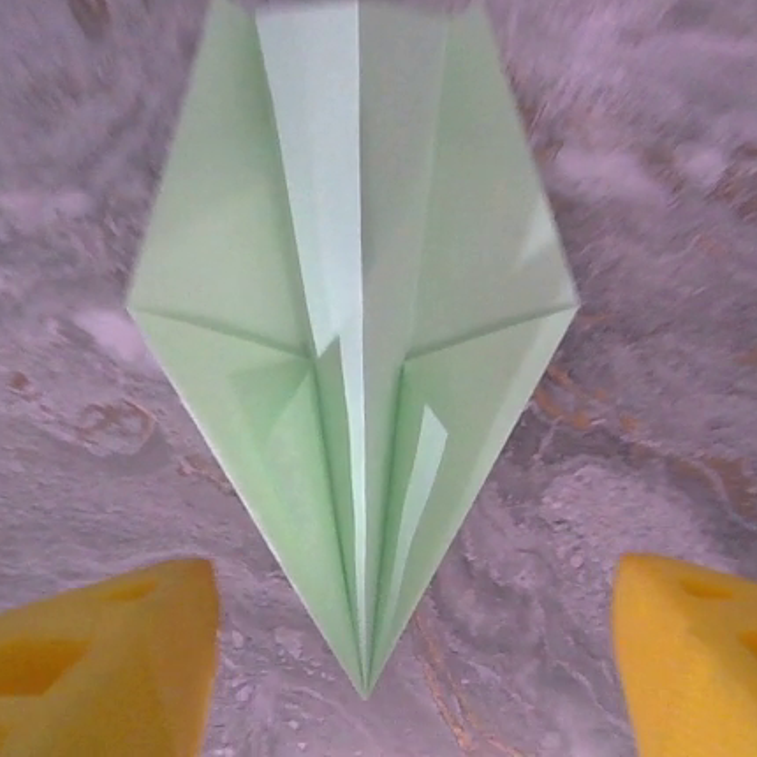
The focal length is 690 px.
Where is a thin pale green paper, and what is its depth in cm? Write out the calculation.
Pixel: (352, 300)
Edges: (137, 270), (533, 384)
Size in pixels = √((533 - 137)² + (384 - 270)²) = 412 px
Real size ≈ 11.7 cm
Distance = focal length · real size / size in pixels = 690 · 11.7 / 412 = 19.6 cm
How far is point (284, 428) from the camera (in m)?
0.196
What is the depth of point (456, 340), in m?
0.211
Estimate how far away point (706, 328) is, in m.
0.222
